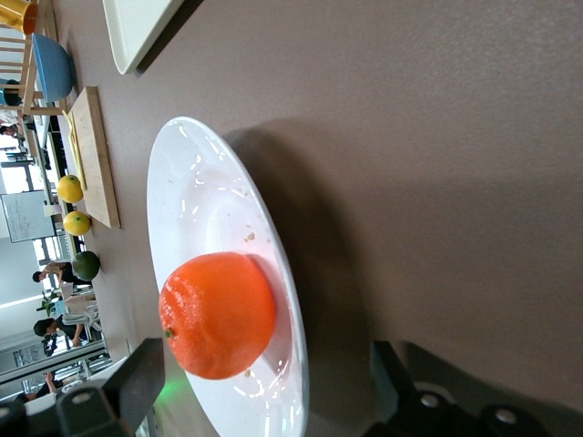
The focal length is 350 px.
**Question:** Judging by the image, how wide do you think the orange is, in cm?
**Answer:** 6.3 cm

